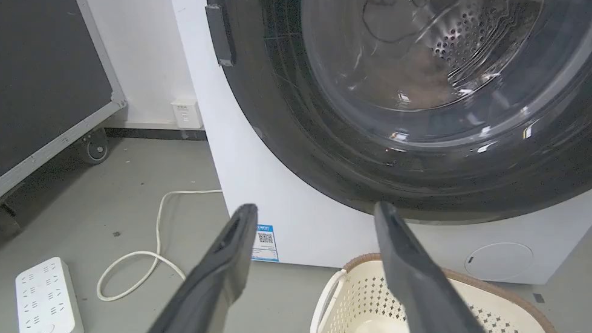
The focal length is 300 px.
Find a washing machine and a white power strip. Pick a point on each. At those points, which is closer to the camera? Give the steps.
Washing machine: pixel (468, 101), depth ≈ 39.3 cm
White power strip: pixel (51, 329), depth ≈ 52.6 cm
Depths: 39.3 < 52.6
Answer: washing machine
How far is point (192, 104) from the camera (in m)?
1.01
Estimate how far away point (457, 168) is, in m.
0.38
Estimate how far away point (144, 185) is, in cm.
92.3
